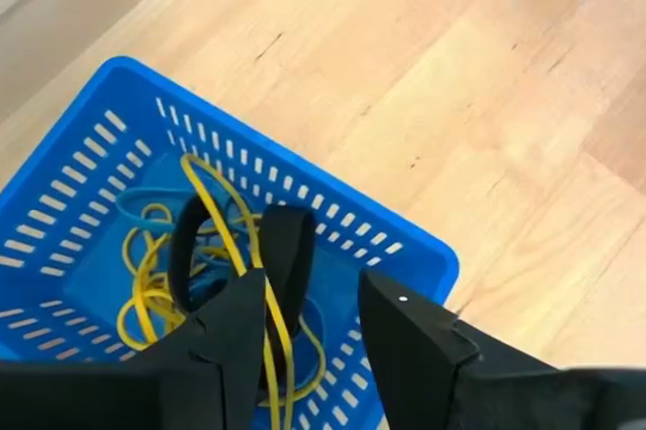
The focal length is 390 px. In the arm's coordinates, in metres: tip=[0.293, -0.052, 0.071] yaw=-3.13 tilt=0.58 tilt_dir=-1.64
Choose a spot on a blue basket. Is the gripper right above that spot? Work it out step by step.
Blue basket: at (391, 244)
Going straight down, the gripper lands at: (296, 293)
Gap right in the image ≈ 0.037 m
Gap up in the image ≈ 0.019 m
Image right, in the arm's axes = (cos(yaw), sin(yaw)) = (cos(-3.13), sin(-3.13)) = (-1.000, -0.012)
Image up, in the arm's axes = (-sin(yaw), cos(yaw)) = (0.012, -1.000)
Move = gap right * image right + gap up * image up = 0.037 * (-1.000, -0.012) + 0.019 * (0.012, -1.000) = (-0.037, -0.019) m
Target = tip + move = (0.293, -0.052) + (-0.037, -0.019) = (0.256, -0.071) m
Distance to move = sqrt((-0.037)^2 + (-0.019)^2) = 0.042 m
Lined up (within 0.02 m)? 0.042 >= 0.02, so no
